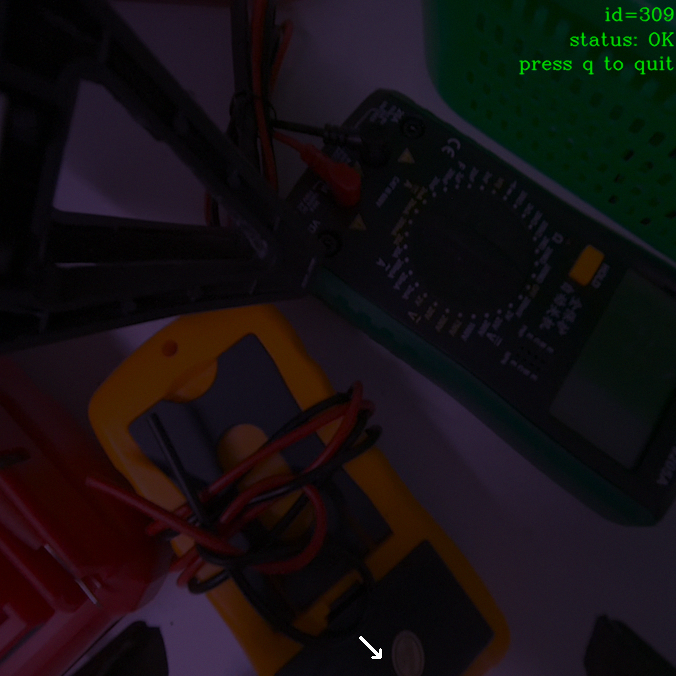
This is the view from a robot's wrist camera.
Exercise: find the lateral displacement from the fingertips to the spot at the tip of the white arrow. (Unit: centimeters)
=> right: 0.2cm
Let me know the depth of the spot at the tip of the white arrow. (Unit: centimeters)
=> about 12.5cm
